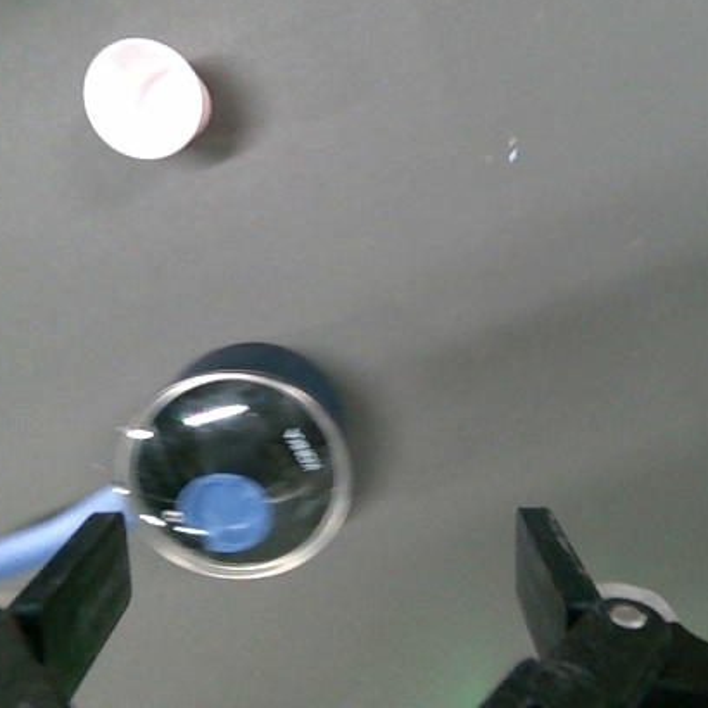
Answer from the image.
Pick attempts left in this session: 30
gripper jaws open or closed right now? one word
Open
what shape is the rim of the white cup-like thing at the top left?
Round, roughly a circle
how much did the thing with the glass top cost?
Can't tell its price from the photo.
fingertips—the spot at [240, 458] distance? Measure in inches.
The Euclidean distance from the gripper fingertips to the spot at [240, 458] is 13.7 inches.
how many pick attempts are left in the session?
There are 30 pick attempts left.
